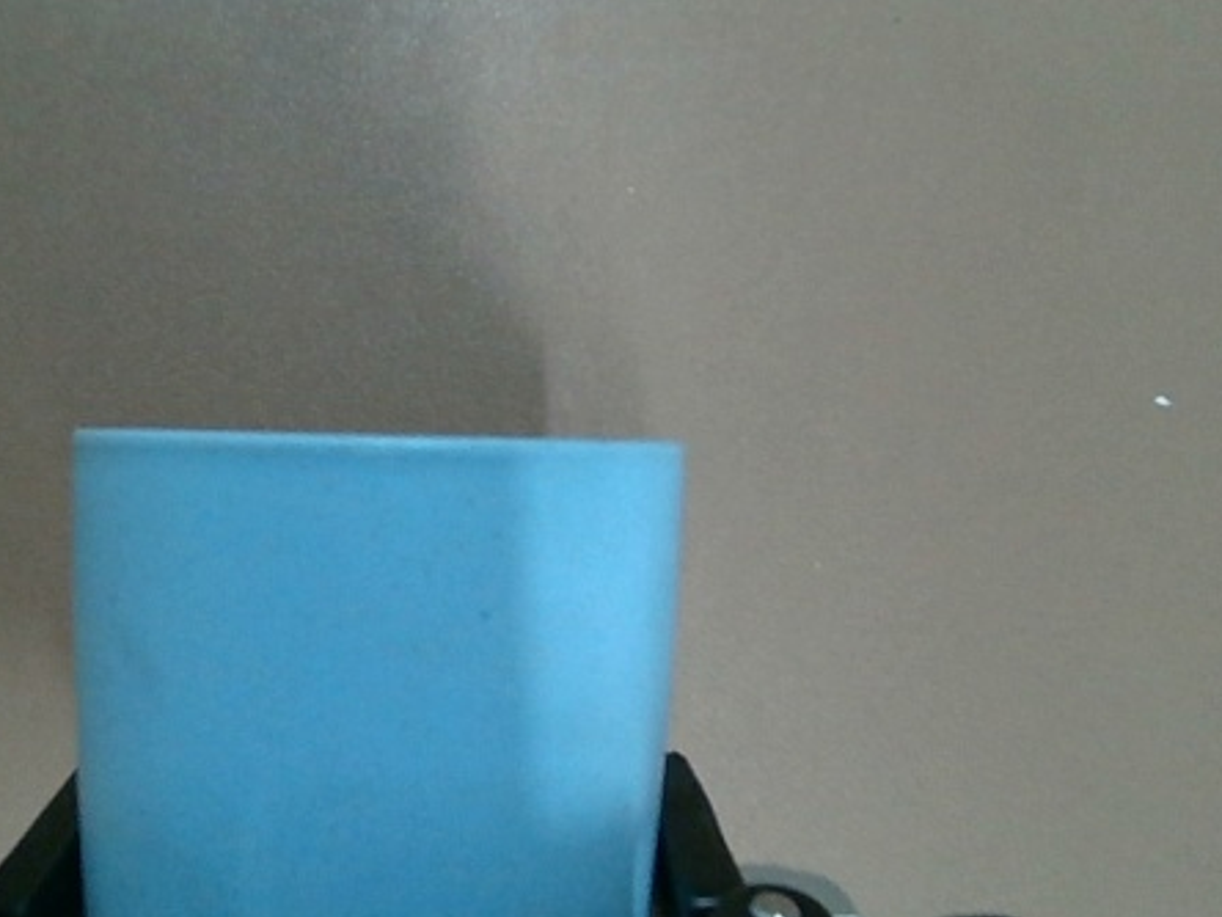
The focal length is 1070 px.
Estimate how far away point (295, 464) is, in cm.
10.2
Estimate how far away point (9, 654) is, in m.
0.178
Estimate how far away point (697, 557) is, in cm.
18.7
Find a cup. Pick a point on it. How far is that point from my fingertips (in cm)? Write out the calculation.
Where the fingertips would meet: at (385, 824), depth ~ 16.4 cm
Cup: at (372, 659), depth ~ 10.4 cm
Forward = object depth - fingertip depth = 10.4 - 16.4 = -6.0 cm
Right of the fingertips ~ 0.3 cm
Down from the fingertips ~ -3.8 cm
Total distance = sqrt(forward**2 + right**2 + down**2) = sqrt((-6.0)**2 + 0.3**2 + (-3.8)**2) = 7.1 cm
